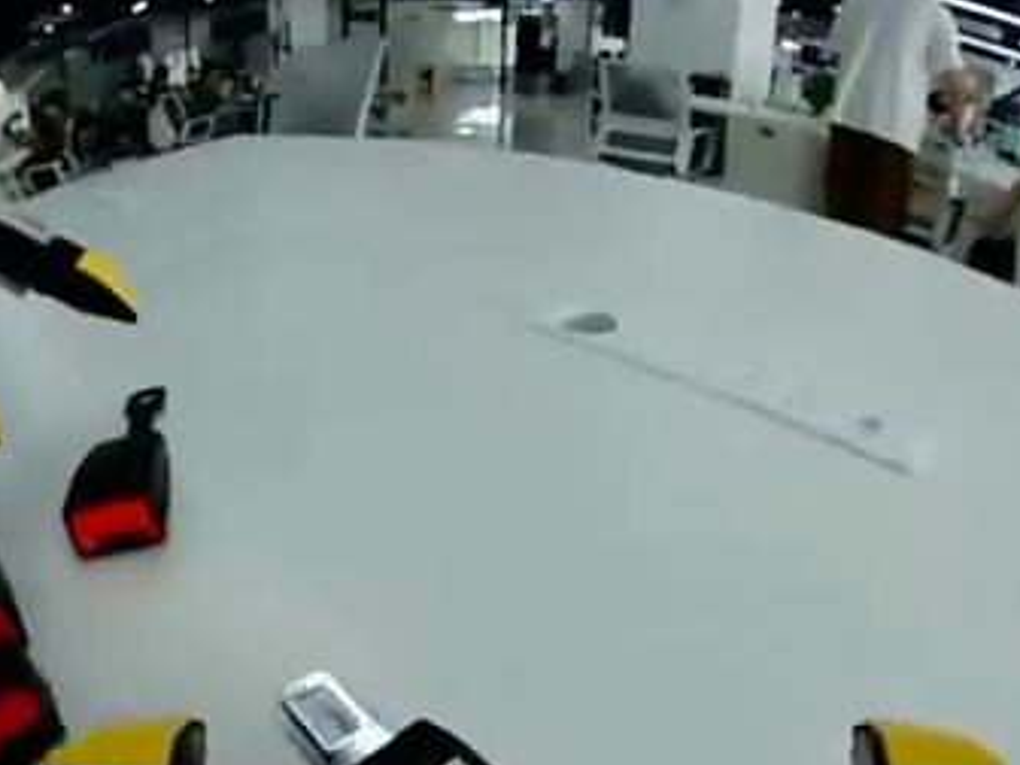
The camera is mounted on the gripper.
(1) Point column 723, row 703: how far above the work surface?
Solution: About 0.0 cm.
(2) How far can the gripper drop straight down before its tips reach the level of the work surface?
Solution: About 7.2 cm.
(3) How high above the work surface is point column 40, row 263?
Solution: About 12.5 cm.
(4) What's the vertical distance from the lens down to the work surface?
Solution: About 19.5 cm.
